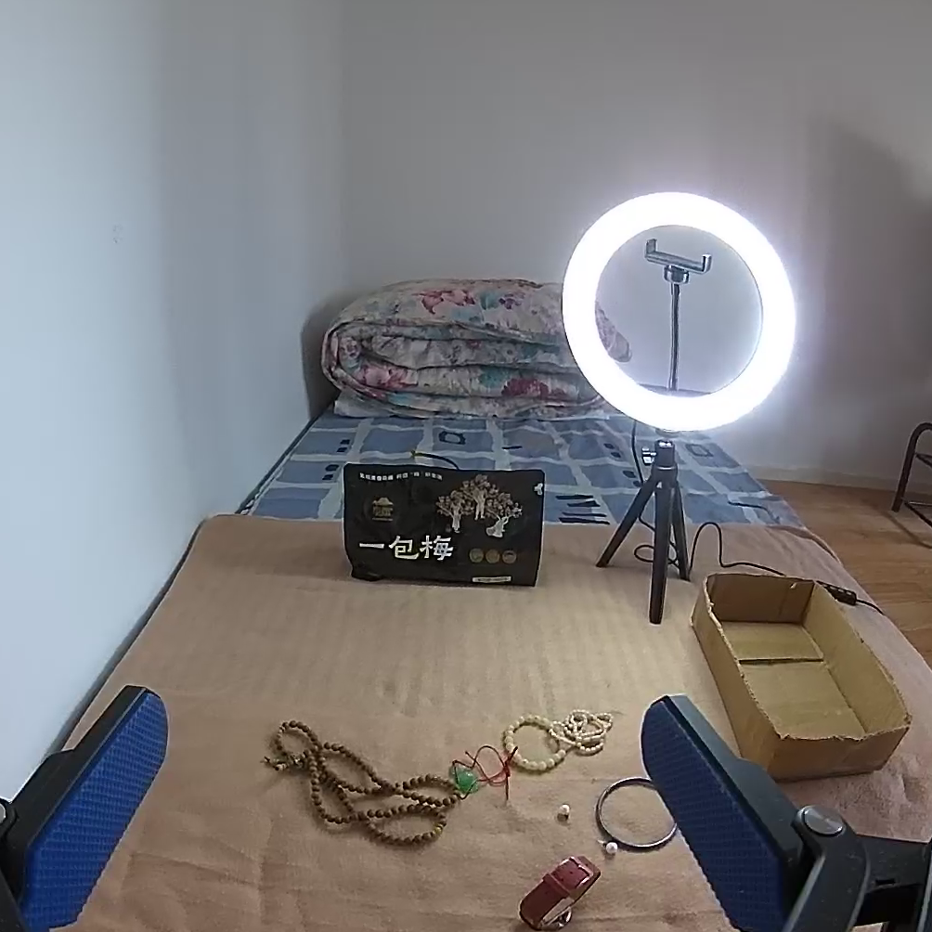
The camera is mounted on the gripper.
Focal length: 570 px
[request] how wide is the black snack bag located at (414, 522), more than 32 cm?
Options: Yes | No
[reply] No
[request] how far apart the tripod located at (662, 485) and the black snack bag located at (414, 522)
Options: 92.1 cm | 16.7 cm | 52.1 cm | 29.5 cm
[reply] 29.5 cm
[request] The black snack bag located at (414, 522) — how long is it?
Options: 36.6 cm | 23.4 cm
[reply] 23.4 cm
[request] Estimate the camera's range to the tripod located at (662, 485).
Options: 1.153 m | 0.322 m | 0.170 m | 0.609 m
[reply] 0.609 m
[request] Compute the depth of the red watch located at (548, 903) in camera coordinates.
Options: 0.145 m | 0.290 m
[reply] 0.290 m
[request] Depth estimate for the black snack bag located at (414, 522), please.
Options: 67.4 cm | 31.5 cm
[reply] 67.4 cm
